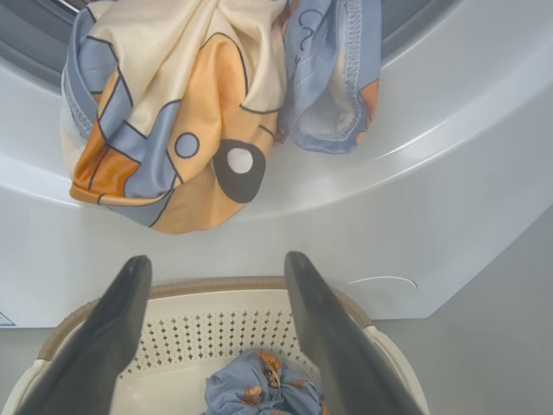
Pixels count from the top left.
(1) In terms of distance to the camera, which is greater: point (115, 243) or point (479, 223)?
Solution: point (479, 223)
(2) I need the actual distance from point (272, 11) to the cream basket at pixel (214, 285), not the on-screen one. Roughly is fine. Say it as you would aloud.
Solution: twenty-four centimetres
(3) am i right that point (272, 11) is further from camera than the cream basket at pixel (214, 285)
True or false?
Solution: false
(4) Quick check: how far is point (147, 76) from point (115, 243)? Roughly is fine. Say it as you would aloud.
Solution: sixteen centimetres
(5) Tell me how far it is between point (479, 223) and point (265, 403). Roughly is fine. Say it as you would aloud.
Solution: twenty-five centimetres
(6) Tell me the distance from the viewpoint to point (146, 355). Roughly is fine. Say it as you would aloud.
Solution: thirty-seven centimetres
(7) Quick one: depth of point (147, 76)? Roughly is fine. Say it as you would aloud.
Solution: fifteen centimetres
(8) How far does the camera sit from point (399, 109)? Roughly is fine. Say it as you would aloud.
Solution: twenty-three centimetres
